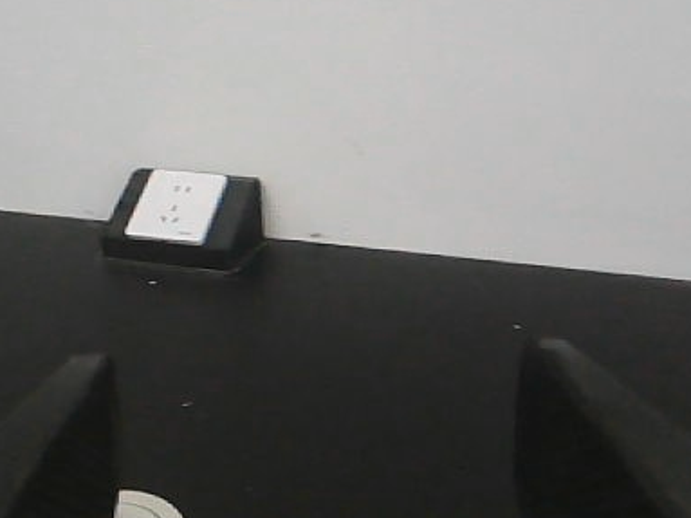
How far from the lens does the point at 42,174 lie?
1012mm

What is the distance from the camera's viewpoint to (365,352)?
739mm

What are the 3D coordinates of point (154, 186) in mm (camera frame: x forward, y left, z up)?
(928, 201, 76)

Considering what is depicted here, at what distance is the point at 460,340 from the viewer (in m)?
0.75

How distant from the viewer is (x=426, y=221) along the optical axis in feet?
2.94

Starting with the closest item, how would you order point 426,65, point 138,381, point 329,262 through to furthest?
point 138,381 → point 426,65 → point 329,262

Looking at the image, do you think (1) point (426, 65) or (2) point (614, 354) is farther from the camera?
(1) point (426, 65)

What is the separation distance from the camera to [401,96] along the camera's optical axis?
84.8 centimetres

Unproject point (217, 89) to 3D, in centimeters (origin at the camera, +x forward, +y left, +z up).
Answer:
(90.3, 13.2, 17.5)

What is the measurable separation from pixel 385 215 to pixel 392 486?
0.37 metres

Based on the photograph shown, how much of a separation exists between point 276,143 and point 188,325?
0.746ft

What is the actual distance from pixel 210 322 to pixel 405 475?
259 millimetres

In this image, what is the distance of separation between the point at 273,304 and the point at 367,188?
165 mm

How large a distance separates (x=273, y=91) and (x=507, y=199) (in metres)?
0.26

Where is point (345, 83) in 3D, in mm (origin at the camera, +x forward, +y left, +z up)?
(859, 0, 171)

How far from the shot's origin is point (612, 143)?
811mm

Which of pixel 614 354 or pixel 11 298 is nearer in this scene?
pixel 614 354

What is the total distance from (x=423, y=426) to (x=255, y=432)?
0.12 meters

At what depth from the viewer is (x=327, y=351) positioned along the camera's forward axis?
743 millimetres

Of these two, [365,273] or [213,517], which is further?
[365,273]

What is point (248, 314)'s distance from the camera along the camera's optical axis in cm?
79.8

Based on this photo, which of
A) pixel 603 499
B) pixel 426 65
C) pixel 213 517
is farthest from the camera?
pixel 426 65

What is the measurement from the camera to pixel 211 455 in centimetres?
62.5
